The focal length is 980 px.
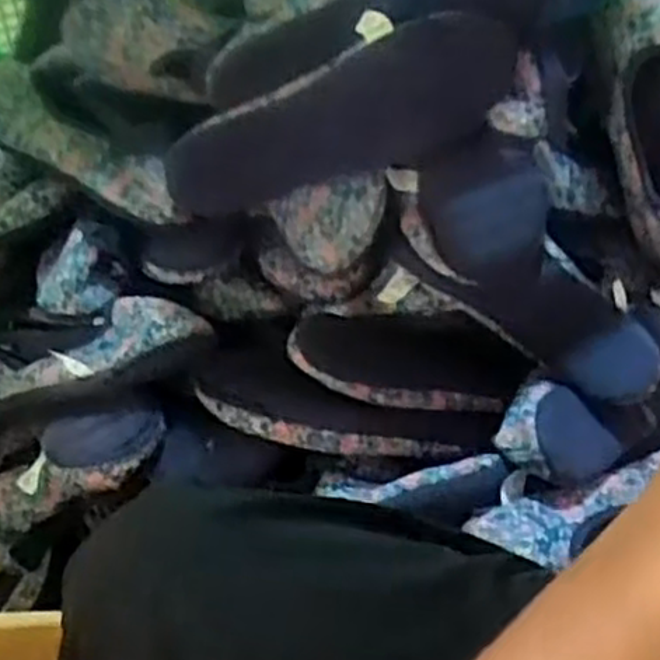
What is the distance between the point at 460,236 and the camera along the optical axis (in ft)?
2.407

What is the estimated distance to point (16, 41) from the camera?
1120 millimetres

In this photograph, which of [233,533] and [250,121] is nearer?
[233,533]

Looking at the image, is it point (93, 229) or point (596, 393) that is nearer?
point (596, 393)

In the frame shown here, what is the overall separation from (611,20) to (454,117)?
0.183 m

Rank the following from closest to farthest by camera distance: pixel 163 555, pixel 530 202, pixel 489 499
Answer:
1. pixel 163 555
2. pixel 489 499
3. pixel 530 202

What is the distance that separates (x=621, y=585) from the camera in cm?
38.7

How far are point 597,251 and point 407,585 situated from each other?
20.50 inches

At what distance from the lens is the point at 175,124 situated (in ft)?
2.927

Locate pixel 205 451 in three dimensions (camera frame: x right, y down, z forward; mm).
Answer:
(-93, 92, 725)

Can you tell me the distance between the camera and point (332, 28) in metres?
0.739

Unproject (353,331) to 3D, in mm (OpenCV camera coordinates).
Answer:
(18, 2, 755)

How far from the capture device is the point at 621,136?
848 millimetres

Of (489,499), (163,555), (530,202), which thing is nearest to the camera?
(163,555)

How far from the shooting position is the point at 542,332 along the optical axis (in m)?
0.726

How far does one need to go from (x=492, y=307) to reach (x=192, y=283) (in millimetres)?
240

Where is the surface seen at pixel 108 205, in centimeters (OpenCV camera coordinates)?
(-18.1, -10.1, 80.9)

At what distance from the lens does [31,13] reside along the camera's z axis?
108.2 cm

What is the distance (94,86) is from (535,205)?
0.401 meters

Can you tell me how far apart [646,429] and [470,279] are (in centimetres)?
19.1

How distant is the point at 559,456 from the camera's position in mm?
672

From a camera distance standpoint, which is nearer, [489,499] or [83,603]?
[83,603]

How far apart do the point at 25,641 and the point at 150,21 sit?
495 mm
